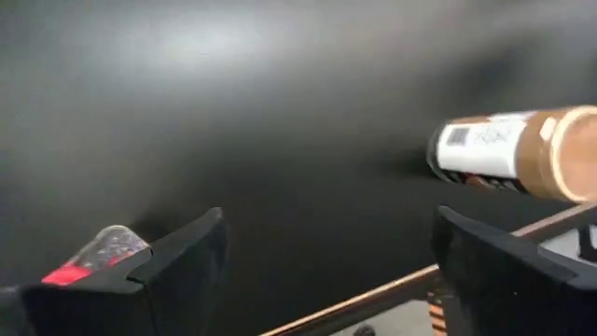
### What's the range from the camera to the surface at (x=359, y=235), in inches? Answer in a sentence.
The camera is separated from the surface at (x=359, y=235) by 11.1 inches.

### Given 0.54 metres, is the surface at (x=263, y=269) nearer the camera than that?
yes

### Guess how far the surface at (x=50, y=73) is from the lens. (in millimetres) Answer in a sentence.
The surface at (x=50, y=73) lies at roughly 192 millimetres from the camera.

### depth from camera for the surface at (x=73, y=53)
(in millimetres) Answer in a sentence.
The surface at (x=73, y=53) appears at a camera distance of 195 millimetres.

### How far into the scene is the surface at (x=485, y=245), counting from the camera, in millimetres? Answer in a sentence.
From where the picture was taken, the surface at (x=485, y=245) is about 77 millimetres away.

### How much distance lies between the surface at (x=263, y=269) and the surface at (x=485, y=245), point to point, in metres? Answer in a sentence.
As the crow flies, the surface at (x=263, y=269) to the surface at (x=485, y=245) is 0.205 metres.

